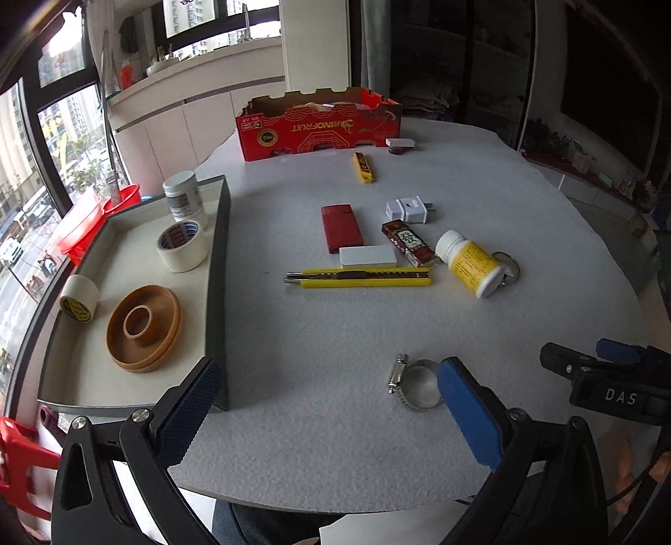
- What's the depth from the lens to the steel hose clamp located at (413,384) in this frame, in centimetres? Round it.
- ~17 cm
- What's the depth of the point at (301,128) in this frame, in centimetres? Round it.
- ~39 cm
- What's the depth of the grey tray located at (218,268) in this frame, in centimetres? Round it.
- ~22 cm
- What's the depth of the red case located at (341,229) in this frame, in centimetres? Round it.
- ~26 cm
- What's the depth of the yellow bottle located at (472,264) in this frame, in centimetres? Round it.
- ~20 cm
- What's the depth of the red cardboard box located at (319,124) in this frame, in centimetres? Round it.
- ~39 cm
